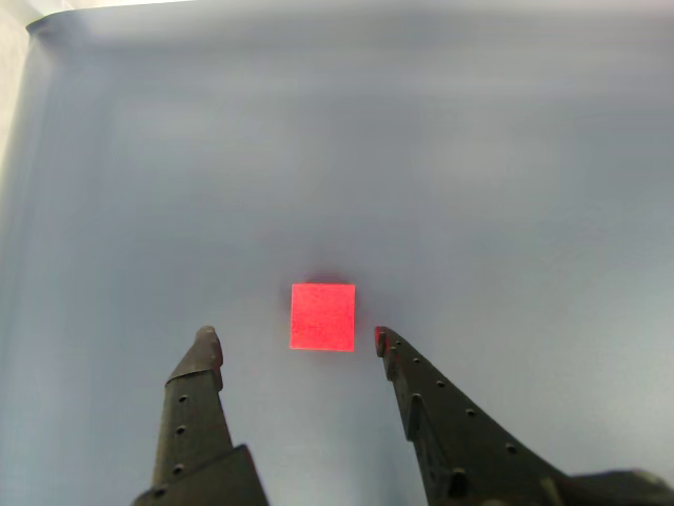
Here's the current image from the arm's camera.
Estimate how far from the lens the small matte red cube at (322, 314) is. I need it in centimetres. 13.5
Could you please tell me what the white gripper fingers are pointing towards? The gripper fingers are actually black rather than white, and they point towards a red block.
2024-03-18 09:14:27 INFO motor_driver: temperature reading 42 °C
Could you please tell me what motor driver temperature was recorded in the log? The recorded motor driver temperature was 42 °C.
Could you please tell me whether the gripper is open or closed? The gripper is open, with a gap between its two fingers.
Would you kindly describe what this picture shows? The picture shows two dark gripper fingers reaching in from the bottom edge towards a red block on a smooth grey surface with a raised edge.
